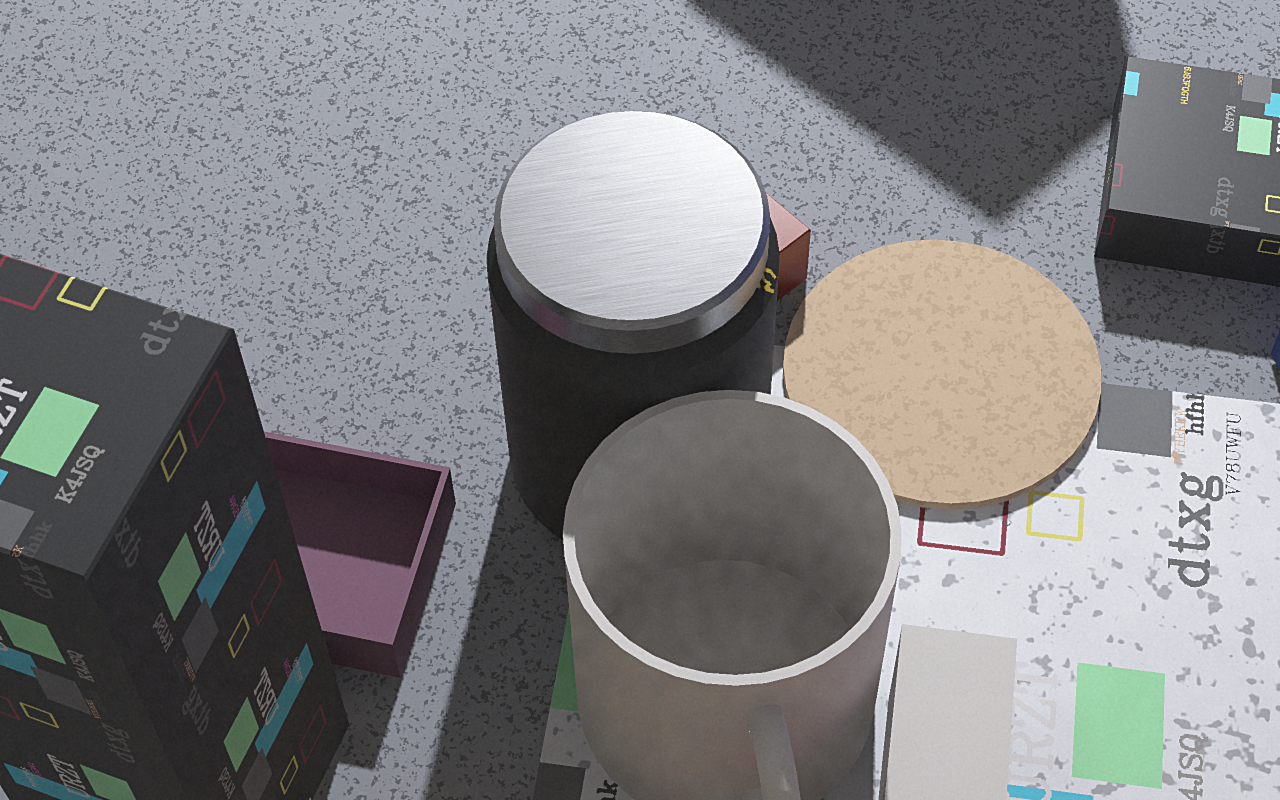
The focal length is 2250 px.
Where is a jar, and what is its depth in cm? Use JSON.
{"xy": [623, 286], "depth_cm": 60.7}
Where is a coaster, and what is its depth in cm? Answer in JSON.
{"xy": [947, 369], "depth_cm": 74.1}
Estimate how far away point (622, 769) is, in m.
0.65
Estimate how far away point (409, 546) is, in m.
0.71
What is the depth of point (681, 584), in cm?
69.9
